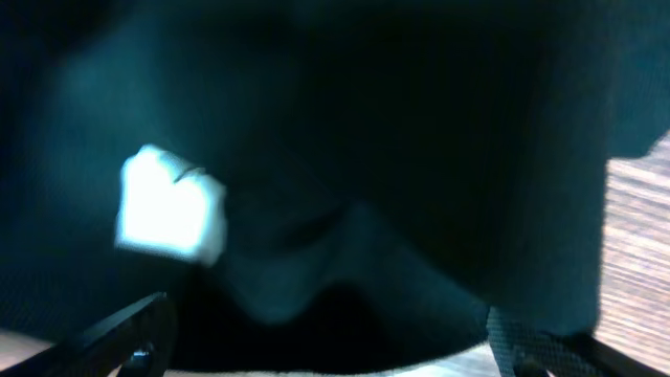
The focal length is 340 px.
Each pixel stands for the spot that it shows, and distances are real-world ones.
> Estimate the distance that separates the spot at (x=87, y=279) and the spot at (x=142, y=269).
27 millimeters
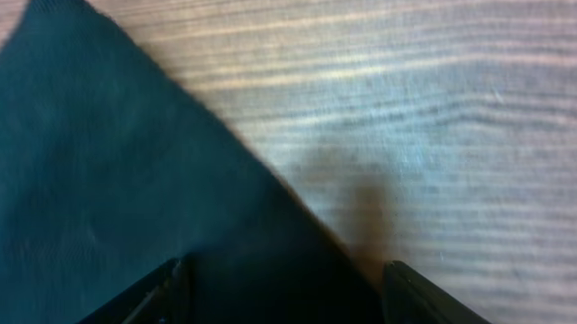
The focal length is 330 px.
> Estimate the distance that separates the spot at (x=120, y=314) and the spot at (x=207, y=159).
57 millimeters
